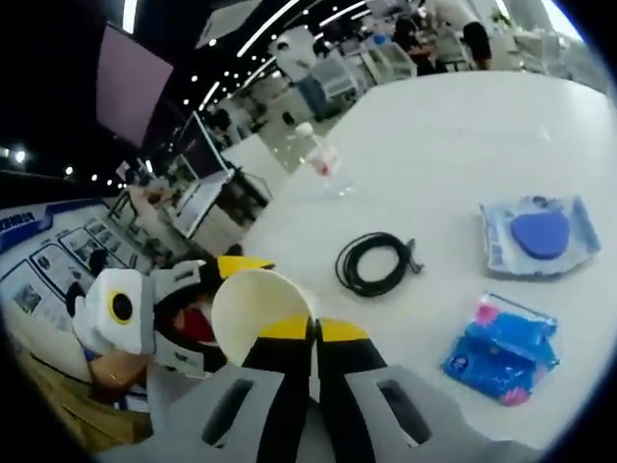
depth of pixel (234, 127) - 434cm
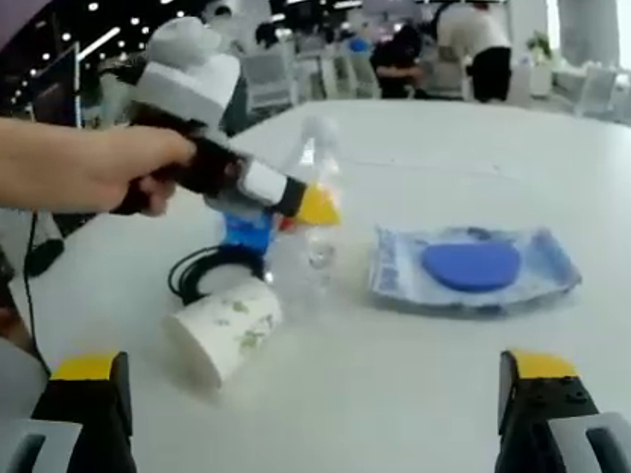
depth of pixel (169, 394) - 23cm
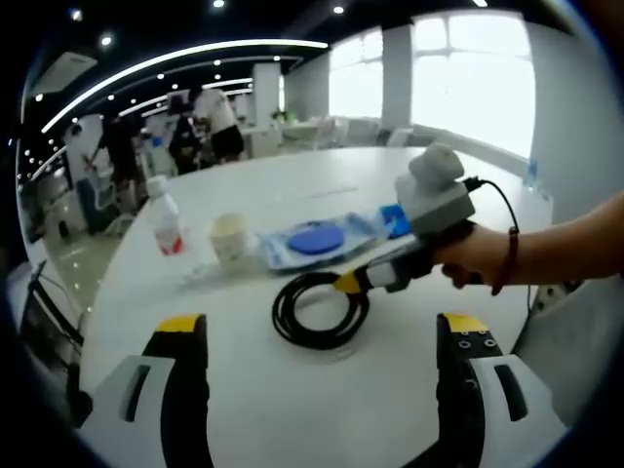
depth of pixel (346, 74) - 334cm
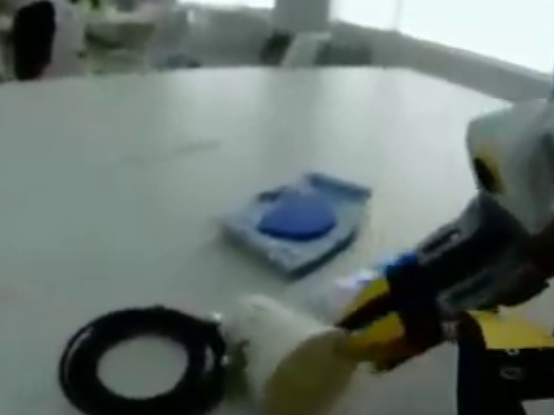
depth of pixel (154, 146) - 63cm
